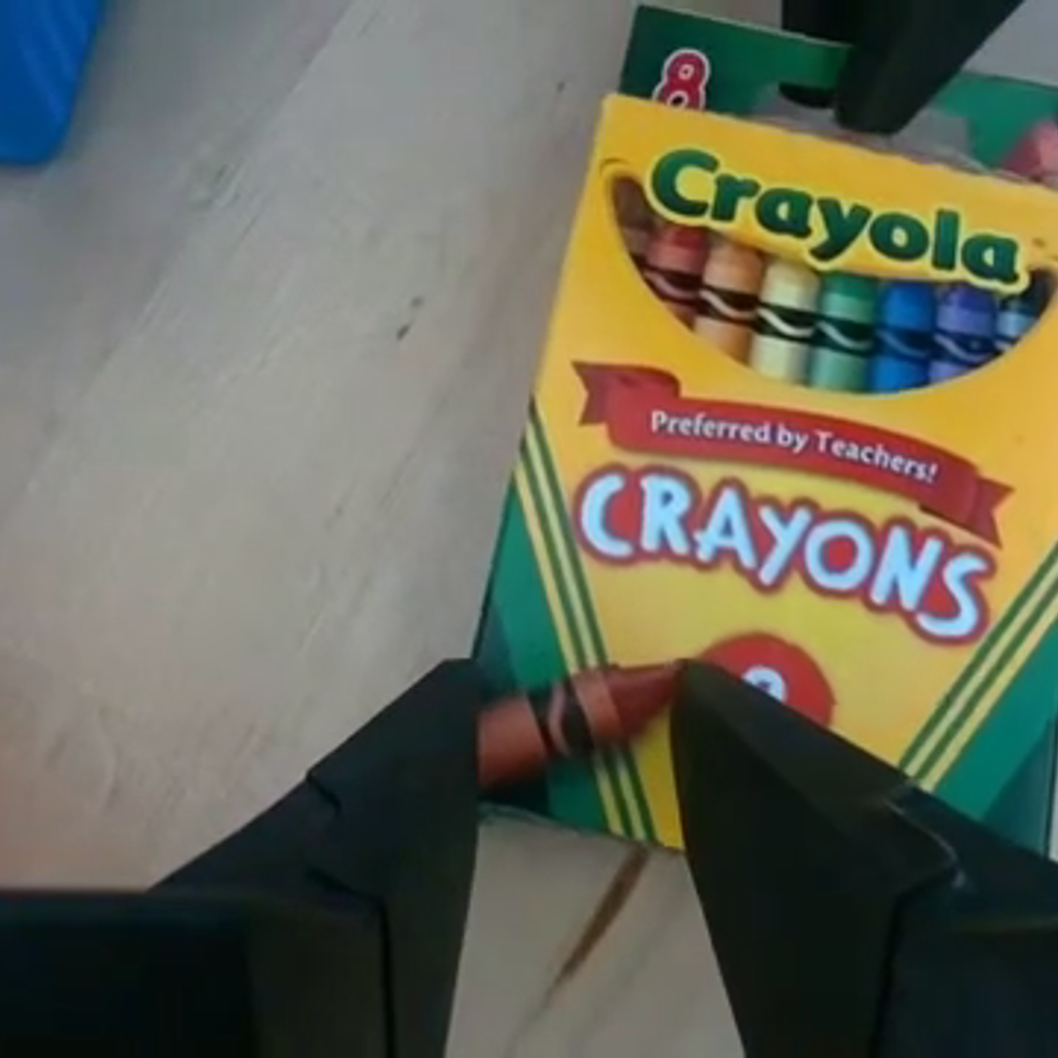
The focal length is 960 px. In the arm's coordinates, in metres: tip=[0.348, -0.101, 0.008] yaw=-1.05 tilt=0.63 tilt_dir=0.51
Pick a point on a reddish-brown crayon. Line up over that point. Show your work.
Reddish-brown crayon: pixel (571, 715)
Where the gripper would land: (571, 705)
Error right in the picture ~ 0.000 m
Error up in the picture ~ -0.001 m
Picture right, in the arm's axes = (cos(yaw), sin(yaw)) = (cos(-1.05), sin(-1.05)) = (0.498, -0.867)
Picture up, in the arm's axes = (-sin(yaw), cos(yaw)) = (0.867, 0.498)
Move = error right * picture right + error up * picture up = 0.000 * (0.498, -0.867) + (-0.001) * (0.867, 0.498) = (-0.001, 0.000) m
Target = tip + move = (0.348, -0.101) + (-0.001, 0.000) = (0.347, -0.101) m
Distance to move = sqrt((-0.001)**2 + 0.000**2) = 0.001 m
Lined up before the move (within 0.02 m)? 0.001 < 0.02, so yes
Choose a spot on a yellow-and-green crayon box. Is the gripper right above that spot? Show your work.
Yellow-and-green crayon box: pixel (815, 474)
Where the gripper would land: (571, 705)
Error right in the picture ~ 0.031 m
Error up in the picture ~ 0.027 m
Picture right, in the arm's axes = (cos(yaw), sin(yaw)) = (cos(-1.05), sin(-1.05)) = (0.498, -0.867)
Picture up, in the arm's axes = (-sin(yaw), cos(yaw)) = (0.867, 0.498)
Move = error right * picture right + error up * picture up = 0.031 * (0.498, -0.867) + 0.027 * (0.867, 0.498) = (0.039, -0.013) m
Target = tip + move = (0.348, -0.101) + (0.039, -0.013) = (0.387, -0.114) m
Distance to move = sqrt(0.039**2 + (-0.013)**2) = 0.041 m
Lined up (within 0.02 m)? 0.041 >= 0.02, so no
